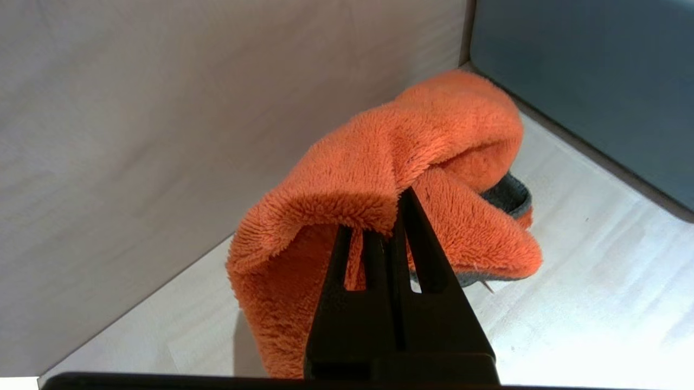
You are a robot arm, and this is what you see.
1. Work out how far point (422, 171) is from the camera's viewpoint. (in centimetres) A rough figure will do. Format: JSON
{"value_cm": 13}
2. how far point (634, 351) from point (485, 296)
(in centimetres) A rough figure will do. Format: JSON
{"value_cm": 6}
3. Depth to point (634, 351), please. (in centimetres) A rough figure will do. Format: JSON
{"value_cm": 15}
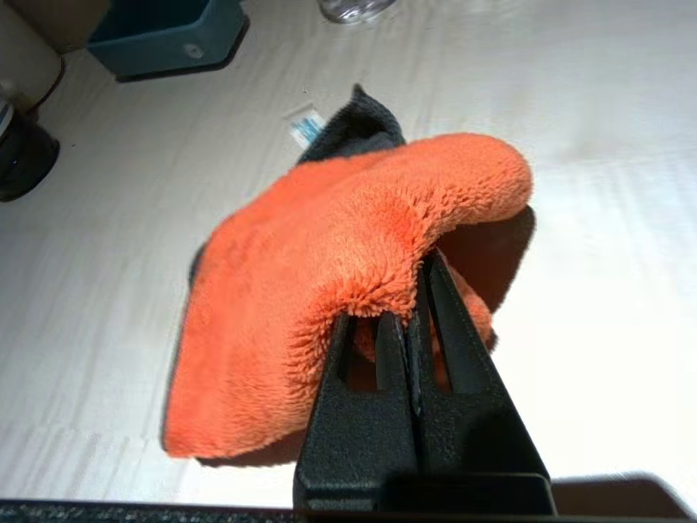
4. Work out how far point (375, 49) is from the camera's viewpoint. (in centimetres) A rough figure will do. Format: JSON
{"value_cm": 29}
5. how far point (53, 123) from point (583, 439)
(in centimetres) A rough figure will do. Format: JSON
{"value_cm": 44}
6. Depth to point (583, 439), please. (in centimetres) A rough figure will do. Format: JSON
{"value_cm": 15}
